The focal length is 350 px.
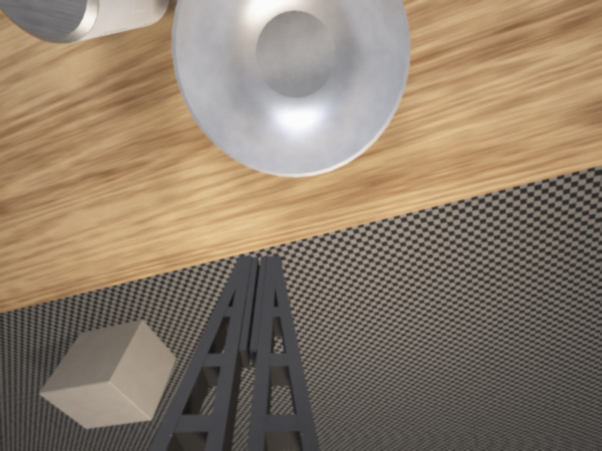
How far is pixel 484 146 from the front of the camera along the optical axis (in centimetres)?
35.5

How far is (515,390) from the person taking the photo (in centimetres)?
177.8

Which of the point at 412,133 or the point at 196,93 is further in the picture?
the point at 412,133

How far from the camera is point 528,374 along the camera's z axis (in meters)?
1.697

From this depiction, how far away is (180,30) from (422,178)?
0.885ft

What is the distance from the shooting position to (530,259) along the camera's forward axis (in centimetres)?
129.8

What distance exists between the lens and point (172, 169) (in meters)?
0.388

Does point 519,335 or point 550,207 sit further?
point 519,335

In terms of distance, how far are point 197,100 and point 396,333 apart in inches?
59.33

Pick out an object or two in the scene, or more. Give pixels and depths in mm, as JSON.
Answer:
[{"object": "bowl", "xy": [292, 77], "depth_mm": 323}]

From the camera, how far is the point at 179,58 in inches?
10.38

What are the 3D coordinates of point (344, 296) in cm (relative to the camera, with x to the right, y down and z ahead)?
(18.4, 29.8, 145.8)

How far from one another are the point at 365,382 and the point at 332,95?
1784 mm

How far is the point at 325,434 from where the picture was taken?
2.148 m

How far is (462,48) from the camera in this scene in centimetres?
30.6

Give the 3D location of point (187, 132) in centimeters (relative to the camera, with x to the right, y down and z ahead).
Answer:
(-11.9, -9.7, 36.3)

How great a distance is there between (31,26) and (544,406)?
2.447 metres

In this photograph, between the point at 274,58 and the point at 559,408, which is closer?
the point at 274,58
